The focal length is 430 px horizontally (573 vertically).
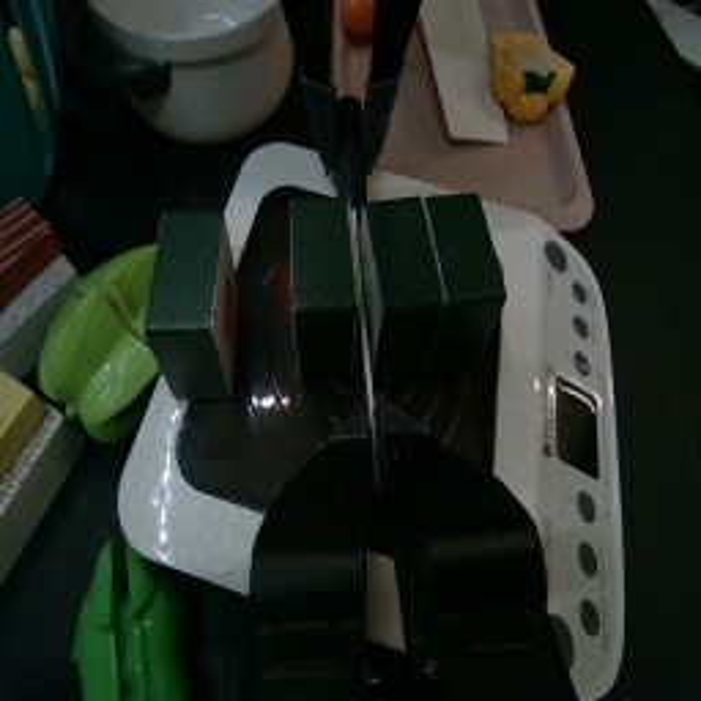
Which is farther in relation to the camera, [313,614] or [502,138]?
[502,138]

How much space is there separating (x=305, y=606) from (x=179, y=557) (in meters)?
0.08

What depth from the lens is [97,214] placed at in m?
0.22

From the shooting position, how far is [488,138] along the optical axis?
10.05 inches

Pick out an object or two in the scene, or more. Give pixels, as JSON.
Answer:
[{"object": "white pot", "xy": [195, 56]}, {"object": "white kitchen scale", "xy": [590, 384]}, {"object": "pink tray", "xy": [549, 165]}]

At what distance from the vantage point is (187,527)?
0.14 m

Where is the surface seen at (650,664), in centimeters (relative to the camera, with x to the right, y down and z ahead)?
(11.3, 8.8, 16.1)

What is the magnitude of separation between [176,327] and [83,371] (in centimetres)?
5.9

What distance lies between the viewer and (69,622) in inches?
5.99

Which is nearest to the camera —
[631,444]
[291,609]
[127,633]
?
[291,609]

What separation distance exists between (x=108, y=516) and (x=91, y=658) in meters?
0.05

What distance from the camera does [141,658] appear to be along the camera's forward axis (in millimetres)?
132

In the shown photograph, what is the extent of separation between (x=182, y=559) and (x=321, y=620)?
0.265 feet

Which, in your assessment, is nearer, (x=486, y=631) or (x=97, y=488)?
(x=486, y=631)

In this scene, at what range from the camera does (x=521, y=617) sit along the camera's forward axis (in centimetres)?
7.1

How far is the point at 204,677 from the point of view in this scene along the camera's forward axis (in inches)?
5.82

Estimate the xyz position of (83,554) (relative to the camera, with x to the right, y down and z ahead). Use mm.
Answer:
(-102, 57, 161)

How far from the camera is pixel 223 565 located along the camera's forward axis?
0.437 ft
